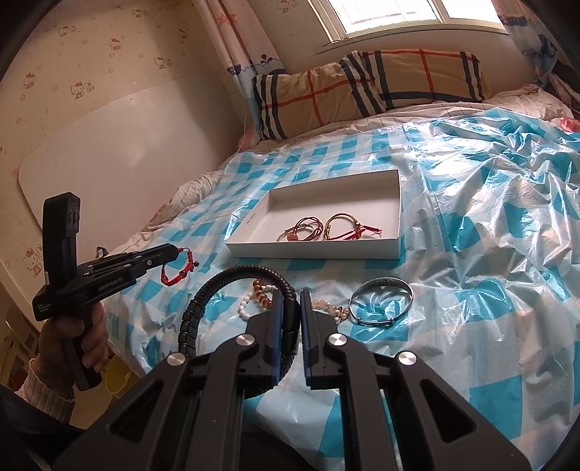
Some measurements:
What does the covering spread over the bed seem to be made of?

It seems to be made of thin, shiny plastic.

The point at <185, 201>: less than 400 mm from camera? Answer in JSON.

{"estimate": false}

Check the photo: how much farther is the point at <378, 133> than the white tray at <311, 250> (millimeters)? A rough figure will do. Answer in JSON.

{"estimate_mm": 351}

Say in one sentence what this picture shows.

A bed covered with a shiny blue and white sheet has a white box and several bracelet-like items on it, with black gripper parts in the foreground and a hand holding a black device on the left.

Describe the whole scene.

The photo shows a bedroom with a bed under a window, striped pillows at the far end and a crinkled blue and white sheet spread on top. An open white box with red cords or bands in it sits on the bed, with beads and a dark ring nearby. Black mechanical parts fill the bottom of the view, and a hand at the left holds a black device with a red loop at its tip.

